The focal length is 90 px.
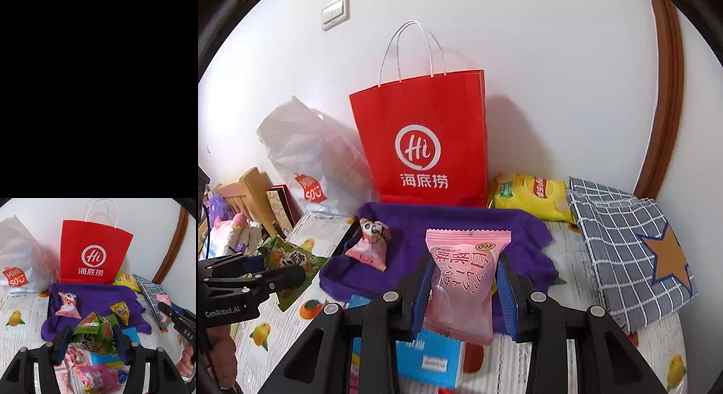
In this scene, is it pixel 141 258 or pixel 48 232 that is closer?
pixel 48 232

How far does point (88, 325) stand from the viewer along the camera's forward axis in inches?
3.66

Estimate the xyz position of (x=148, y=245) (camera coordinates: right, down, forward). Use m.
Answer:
(0.302, -0.302, 0.429)

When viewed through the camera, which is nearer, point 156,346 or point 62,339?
point 62,339

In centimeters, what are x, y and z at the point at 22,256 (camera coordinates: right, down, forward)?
(-20.6, -11.5, 17.7)

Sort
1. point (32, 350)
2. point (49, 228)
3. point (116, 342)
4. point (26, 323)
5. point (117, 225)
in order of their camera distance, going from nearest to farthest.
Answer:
point (32, 350) → point (116, 342) → point (26, 323) → point (49, 228) → point (117, 225)

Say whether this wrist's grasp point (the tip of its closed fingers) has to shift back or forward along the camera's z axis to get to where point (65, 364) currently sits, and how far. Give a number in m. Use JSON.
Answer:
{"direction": "forward", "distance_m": 0.037}

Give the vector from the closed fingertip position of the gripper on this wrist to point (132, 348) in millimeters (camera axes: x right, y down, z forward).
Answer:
(38, -1, -63)

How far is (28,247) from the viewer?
18.2 centimetres

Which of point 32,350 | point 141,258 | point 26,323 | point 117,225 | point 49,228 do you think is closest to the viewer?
point 32,350

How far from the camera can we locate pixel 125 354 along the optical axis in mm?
62

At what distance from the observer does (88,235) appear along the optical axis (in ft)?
0.785

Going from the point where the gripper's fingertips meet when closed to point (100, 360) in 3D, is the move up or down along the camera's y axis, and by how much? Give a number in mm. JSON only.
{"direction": "down", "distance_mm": 97}

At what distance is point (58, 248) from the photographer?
0.339 m

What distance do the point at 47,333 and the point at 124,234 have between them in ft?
1.233

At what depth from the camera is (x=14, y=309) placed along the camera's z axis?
0.238 metres

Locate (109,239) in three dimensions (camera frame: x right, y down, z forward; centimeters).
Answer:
(4.0, -18.3, 26.0)

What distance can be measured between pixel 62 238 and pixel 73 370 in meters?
0.372

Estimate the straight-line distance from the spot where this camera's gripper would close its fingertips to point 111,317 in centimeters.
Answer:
3.2

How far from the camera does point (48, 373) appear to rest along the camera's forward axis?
35 millimetres

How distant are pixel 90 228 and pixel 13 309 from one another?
0.383 metres

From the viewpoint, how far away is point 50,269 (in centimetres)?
31.4

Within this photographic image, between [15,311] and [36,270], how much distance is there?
17.1cm

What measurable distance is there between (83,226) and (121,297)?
0.322 meters

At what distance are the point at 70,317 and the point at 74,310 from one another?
0.119 ft

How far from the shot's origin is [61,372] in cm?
15.4

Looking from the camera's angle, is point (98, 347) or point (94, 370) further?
point (94, 370)
